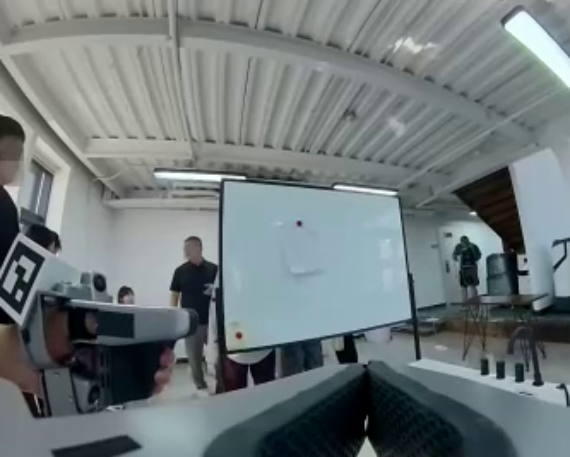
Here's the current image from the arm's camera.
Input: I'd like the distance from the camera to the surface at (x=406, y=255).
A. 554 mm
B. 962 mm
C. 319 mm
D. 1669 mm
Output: D
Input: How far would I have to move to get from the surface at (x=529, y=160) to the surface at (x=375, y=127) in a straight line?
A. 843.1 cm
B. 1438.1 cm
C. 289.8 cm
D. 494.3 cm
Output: C
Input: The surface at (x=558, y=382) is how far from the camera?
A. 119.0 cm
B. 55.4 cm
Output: A
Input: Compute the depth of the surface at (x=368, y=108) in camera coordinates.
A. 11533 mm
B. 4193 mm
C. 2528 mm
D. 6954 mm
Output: C
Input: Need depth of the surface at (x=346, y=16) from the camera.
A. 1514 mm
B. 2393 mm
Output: A
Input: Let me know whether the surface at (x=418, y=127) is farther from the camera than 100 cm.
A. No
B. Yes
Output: B
